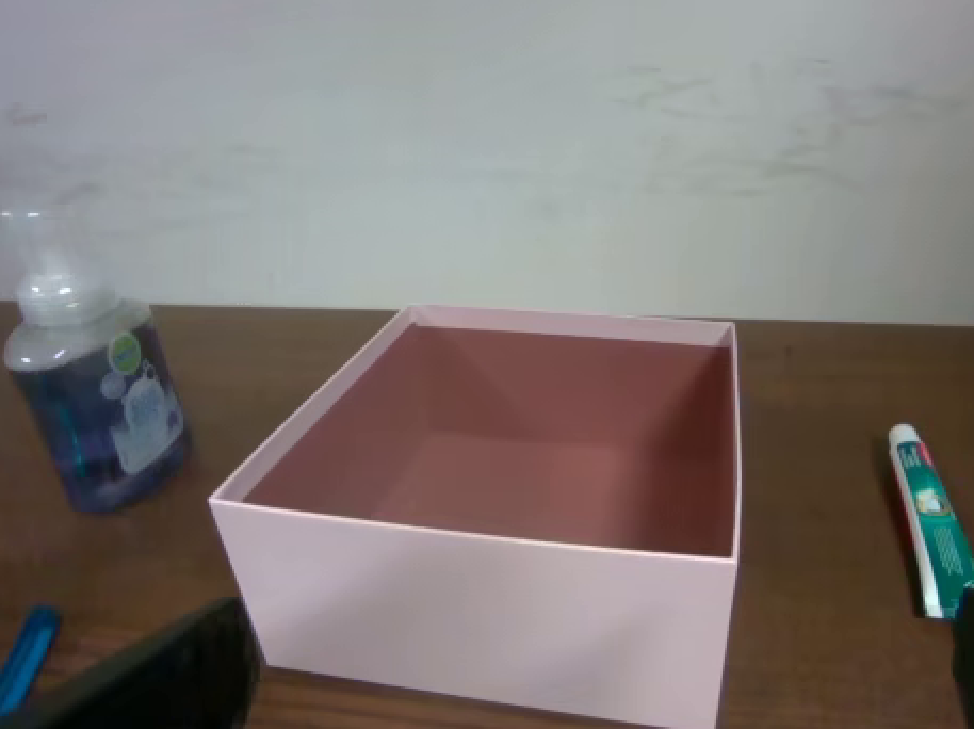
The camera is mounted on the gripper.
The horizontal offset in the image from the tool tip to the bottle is 10 inches to the left.
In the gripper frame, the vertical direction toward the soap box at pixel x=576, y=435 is down.
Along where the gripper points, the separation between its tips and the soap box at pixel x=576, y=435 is 12 inches.
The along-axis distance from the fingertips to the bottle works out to 10 inches.
